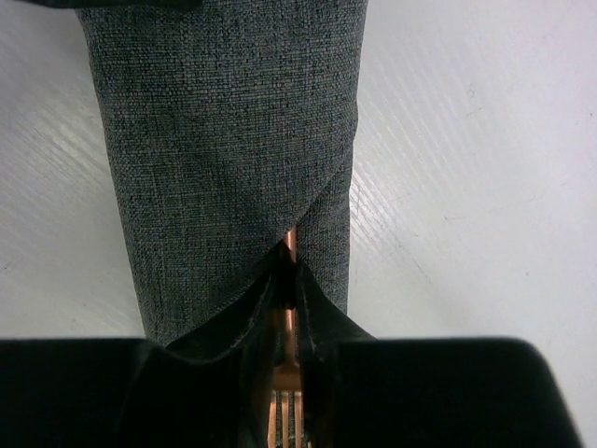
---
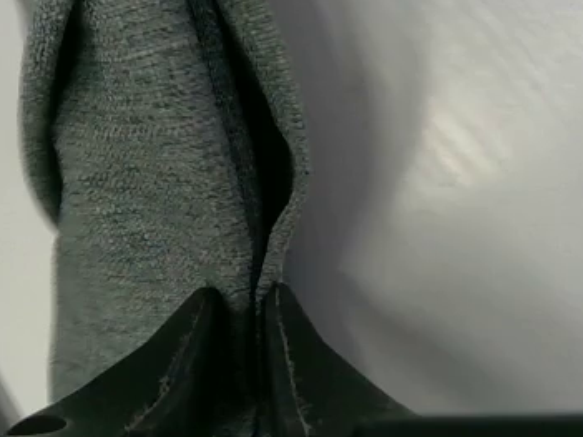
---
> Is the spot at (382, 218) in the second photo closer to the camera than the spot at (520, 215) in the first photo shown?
Yes
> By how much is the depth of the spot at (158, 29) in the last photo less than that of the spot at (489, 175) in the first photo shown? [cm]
4.1 centimeters
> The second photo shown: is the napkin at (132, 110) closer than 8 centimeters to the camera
No
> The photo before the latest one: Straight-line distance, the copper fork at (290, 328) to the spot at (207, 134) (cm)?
7.9 centimeters
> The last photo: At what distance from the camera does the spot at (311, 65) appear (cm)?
15.2 centimeters
